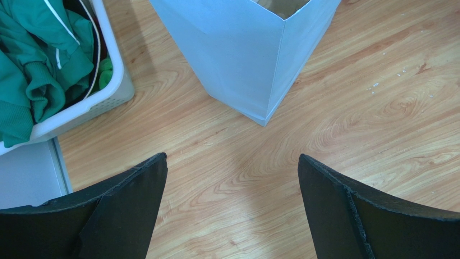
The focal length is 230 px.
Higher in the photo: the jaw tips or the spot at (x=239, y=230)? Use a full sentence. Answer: In the photo, the jaw tips appear higher than the spot at (x=239, y=230).
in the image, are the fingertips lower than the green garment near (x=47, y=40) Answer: Yes.
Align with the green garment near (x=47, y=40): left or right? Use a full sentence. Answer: The lateral correction needed for the green garment near (x=47, y=40) is to the left.
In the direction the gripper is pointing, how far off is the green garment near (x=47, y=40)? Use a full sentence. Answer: The axial distance from the jaws to the green garment near (x=47, y=40) is 6.7 in.
